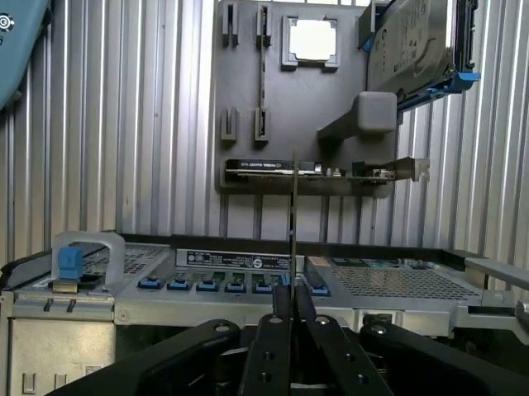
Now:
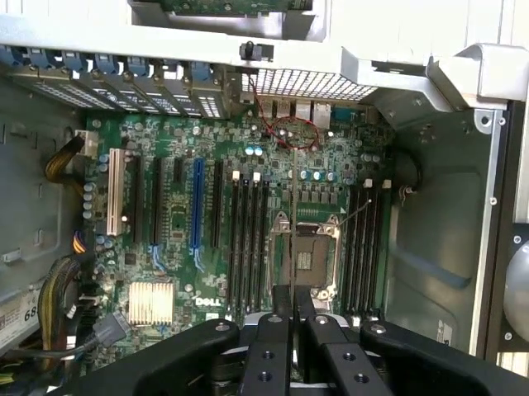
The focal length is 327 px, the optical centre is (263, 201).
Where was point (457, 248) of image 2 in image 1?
out of view
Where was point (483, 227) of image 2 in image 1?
out of view
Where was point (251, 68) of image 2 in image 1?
hidden
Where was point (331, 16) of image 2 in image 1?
hidden
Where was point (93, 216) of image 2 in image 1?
hidden
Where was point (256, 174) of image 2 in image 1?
hidden
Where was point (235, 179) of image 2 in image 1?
hidden
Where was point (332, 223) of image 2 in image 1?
hidden
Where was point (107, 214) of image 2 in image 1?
hidden
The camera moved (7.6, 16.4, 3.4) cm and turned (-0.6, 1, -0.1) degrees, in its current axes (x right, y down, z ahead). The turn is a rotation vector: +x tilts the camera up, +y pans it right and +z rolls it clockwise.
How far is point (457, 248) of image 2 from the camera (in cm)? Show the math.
In image 1: out of view, so can't triangulate
Depth: about 24.5 cm
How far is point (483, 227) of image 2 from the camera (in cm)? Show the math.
In image 1: out of view, so can't triangulate
Depth: about 21.1 cm
